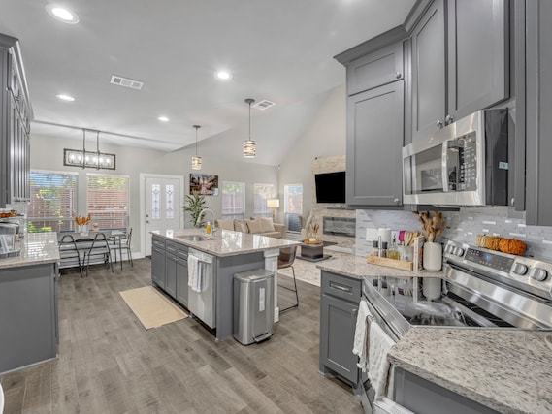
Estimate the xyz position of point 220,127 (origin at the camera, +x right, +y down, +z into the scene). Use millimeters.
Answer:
(-968, -1393, 4715)

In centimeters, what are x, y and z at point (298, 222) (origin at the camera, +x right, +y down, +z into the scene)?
(74, 52, 898)

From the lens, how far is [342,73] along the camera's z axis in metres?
2.71

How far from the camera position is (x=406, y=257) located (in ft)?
6.78

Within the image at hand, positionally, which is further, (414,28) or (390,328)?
(414,28)

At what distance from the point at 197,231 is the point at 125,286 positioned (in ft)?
5.10

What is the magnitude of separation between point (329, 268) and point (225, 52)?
202cm

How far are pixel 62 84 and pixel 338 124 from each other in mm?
6050

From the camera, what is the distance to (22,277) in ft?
7.38

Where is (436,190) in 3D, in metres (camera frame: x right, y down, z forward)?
(0.90, -0.09, 1.52)

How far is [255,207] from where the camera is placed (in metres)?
9.18

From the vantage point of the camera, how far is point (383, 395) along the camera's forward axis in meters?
1.17

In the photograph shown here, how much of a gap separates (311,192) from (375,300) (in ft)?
22.4

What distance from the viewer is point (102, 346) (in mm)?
2637

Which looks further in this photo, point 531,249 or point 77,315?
point 77,315

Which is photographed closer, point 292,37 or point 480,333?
point 480,333

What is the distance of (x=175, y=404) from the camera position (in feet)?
6.21

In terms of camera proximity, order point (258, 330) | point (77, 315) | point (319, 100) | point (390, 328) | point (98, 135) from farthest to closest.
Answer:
point (319, 100), point (98, 135), point (77, 315), point (258, 330), point (390, 328)

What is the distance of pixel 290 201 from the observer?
9.34 meters

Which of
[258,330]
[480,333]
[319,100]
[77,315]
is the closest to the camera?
[480,333]

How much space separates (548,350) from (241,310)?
225cm

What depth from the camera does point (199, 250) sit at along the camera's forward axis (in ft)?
9.87

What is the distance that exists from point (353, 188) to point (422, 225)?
60 centimetres
